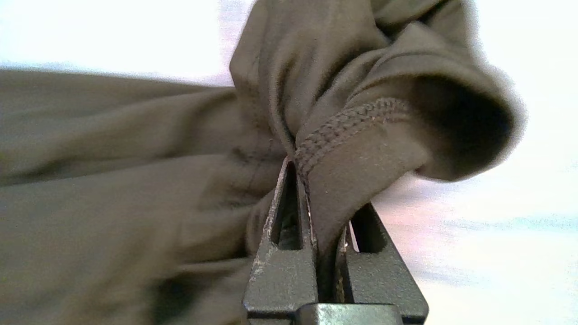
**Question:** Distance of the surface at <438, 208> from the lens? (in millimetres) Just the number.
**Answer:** 177

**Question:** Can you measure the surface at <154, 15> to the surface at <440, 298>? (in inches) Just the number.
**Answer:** 10.7

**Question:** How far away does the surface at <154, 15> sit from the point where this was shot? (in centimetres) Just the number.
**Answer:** 21.1

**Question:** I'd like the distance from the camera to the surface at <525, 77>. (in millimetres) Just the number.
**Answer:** 186

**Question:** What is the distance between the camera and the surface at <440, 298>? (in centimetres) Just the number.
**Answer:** 17.1

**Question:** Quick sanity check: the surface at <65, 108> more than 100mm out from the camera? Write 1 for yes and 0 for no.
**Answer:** 1

